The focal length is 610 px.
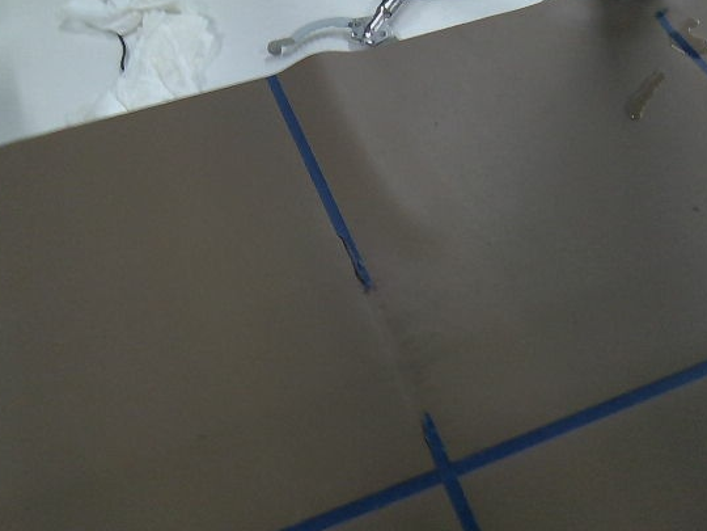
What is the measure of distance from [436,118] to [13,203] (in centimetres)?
31.1

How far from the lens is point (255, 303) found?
393 millimetres

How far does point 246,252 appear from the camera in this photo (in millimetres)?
411

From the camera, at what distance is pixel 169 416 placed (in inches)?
14.05

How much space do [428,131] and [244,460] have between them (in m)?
0.274

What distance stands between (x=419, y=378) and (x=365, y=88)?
0.784 ft

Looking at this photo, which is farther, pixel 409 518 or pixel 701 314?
pixel 701 314

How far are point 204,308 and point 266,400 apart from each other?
73 millimetres

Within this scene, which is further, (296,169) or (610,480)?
(296,169)

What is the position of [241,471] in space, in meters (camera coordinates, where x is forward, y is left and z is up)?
(0.344, 0.064, -0.117)

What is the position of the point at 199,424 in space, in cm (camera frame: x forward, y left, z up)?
(35.6, 9.0, -9.3)

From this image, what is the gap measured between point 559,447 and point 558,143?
233 millimetres

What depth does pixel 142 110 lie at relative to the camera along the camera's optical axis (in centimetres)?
46.5

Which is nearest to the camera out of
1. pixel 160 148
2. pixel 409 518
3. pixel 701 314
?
pixel 409 518

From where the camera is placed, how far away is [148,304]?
0.389 meters

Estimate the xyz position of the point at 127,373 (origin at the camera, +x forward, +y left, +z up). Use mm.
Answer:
(368, 137, -65)

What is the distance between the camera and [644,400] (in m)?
0.376

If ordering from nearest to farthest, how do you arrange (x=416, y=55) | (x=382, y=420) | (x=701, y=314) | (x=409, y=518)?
(x=409, y=518) < (x=382, y=420) < (x=701, y=314) < (x=416, y=55)

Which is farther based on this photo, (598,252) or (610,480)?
(598,252)

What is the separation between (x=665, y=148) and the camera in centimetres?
47.3

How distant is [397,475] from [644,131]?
0.332 meters

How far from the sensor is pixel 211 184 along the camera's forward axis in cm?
43.6

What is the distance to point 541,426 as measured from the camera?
0.365m
